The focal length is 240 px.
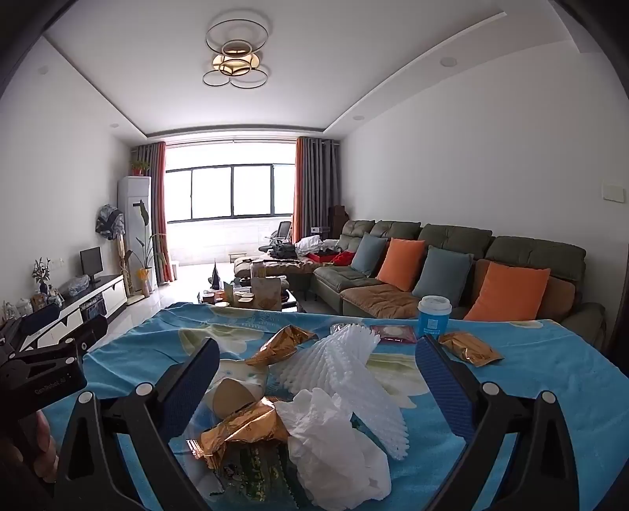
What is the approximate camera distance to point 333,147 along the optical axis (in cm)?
340.4

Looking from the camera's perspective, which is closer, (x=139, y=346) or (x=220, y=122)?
(x=139, y=346)

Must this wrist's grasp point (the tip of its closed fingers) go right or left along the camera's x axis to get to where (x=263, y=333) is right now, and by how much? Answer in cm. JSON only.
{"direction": "left", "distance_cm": 8.8}

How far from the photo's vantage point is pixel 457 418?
0.06 metres

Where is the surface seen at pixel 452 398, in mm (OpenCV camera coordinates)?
(48, 44, 66)

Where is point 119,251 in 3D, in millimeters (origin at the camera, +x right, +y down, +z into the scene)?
(-2364, -249, 2181)

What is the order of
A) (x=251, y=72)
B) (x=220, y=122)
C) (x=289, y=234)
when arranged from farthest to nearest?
(x=289, y=234) → (x=220, y=122) → (x=251, y=72)

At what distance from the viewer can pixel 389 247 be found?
1.84 metres

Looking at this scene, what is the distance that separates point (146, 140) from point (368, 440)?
3888mm

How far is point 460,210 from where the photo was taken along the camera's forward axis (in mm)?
1521

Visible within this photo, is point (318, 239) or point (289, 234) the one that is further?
point (289, 234)

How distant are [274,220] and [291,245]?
1.91 meters

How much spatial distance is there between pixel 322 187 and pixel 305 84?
169.4 centimetres

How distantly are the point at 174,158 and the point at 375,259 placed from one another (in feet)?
12.64

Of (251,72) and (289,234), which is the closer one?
(251,72)

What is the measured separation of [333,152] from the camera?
11.204 ft

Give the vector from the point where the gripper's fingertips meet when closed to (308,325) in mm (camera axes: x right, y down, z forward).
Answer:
(-16, 55, 279)

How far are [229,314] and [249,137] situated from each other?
11.562 feet

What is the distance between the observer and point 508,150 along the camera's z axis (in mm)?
1016

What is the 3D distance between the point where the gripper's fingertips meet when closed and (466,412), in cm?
8.7

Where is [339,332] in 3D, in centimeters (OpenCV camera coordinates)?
(2.3, 6.3, 24.5)

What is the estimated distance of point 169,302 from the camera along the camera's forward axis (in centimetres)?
235.8

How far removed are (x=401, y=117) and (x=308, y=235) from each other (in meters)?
2.08

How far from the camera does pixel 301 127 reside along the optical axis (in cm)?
297.6

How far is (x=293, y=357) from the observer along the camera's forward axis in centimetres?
24.9

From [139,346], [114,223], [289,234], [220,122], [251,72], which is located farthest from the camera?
[289,234]

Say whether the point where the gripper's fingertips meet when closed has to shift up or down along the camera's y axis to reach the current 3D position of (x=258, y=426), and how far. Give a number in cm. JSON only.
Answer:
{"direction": "down", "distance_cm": 7.2}
